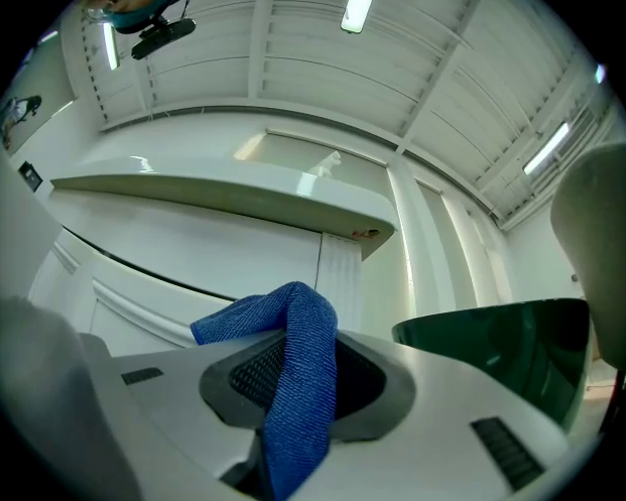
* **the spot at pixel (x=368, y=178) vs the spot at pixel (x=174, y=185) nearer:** The spot at pixel (x=174, y=185)
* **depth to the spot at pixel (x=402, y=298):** 35.4 inches
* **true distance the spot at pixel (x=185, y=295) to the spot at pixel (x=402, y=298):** 43.2 inches
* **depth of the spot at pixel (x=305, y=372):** 3.0 inches
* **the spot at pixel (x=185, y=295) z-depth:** 4.1 inches
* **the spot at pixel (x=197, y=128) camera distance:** 43.1 inches
